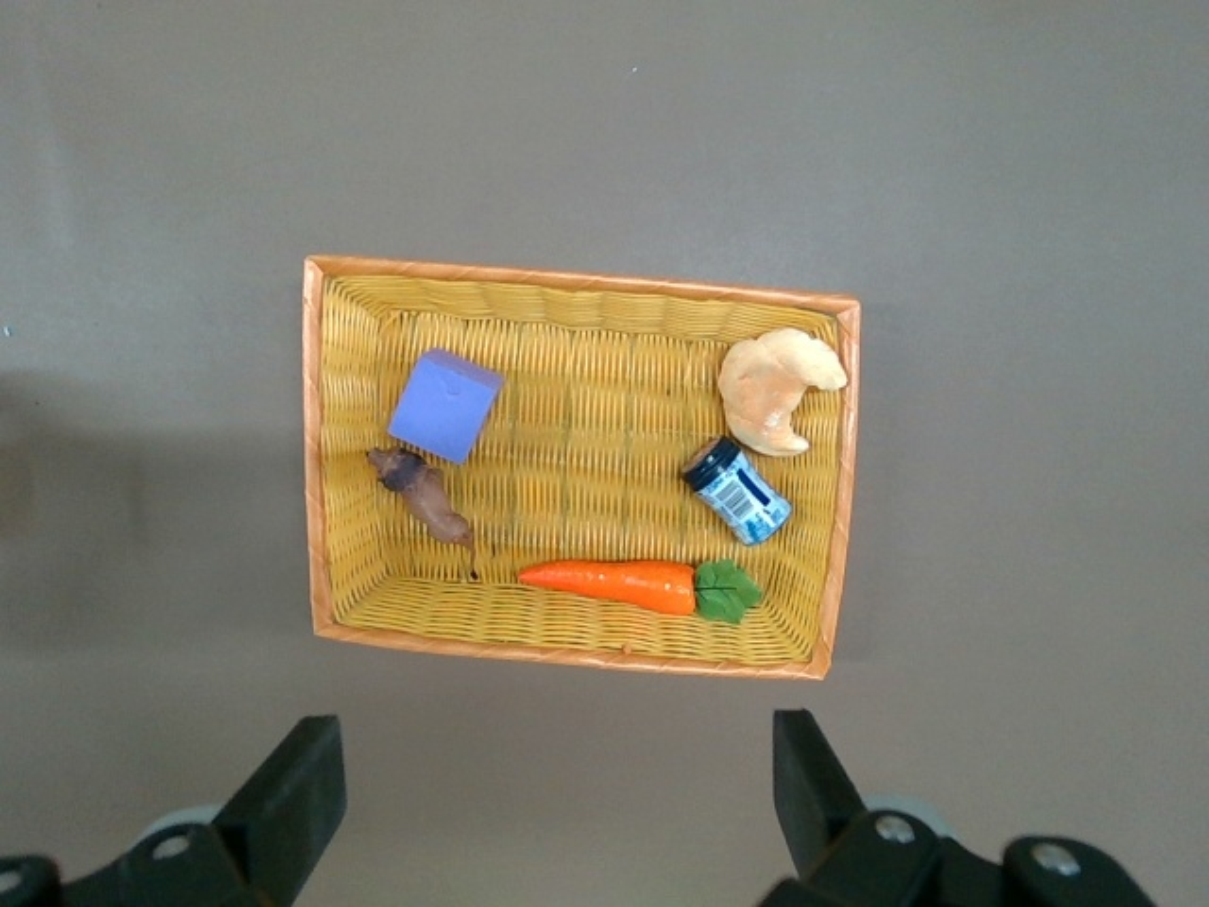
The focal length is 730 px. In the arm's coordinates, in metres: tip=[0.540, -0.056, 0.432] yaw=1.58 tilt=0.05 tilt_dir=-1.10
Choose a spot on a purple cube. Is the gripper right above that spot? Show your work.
Purple cube: pixel (450, 392)
Going straight down, the gripper lands at: (615, 457)
Error right in the picture ≈ -0.113 m
Error up in the picture ≈ 0.057 m
Picture right, in the arm's axes = (cos(yaw), sin(yaw)) = (cos(1.58), sin(1.58)) = (-0.009, 1.000)
Picture up, in the arm's axes = (-sin(yaw), cos(yaw)) = (-1.000, -0.009)
Move = error right × picture right + error up × picture up = -0.113 × (-0.009, 1.000) + 0.057 × (-1.000, -0.009) = (-0.056, -0.114) m
Target = tip + move = (0.540, -0.056) + (-0.056, -0.114) = (0.484, -0.170) m
Distance to move = √((-0.056)² + (-0.114)²) = 0.127 m
Lined up (within 0.02 m)? 0.127 ≥ 0.02, so no
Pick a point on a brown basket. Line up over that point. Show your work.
Brown basket: pixel (611, 359)
Going straight down, the gripper lands at: (615, 457)
Error right in the picture ≈ -0.001 m
Error up in the picture ≈ 0.077 m
Picture right, in the arm's axes = (cos(yaw), sin(yaw)) = (cos(1.58), sin(1.58)) = (-0.009, 1.000)
Picture up, in the arm's axes = (-sin(yaw), cos(yaw)) = (-1.000, -0.009)
Move = error right × picture right + error up × picture up = -0.001 × (-0.009, 1.000) + 0.077 × (-1.000, -0.009) = (-0.077, -0.002) m
Target = tip + move = (0.540, -0.056) + (-0.077, -0.002) = (0.463, -0.058) m
Distance to move = √((-0.077)² + (-0.002)²) = 0.077 m
Lined up to begin with (within 0.02 m)? 0.077 ≥ 0.02, so no
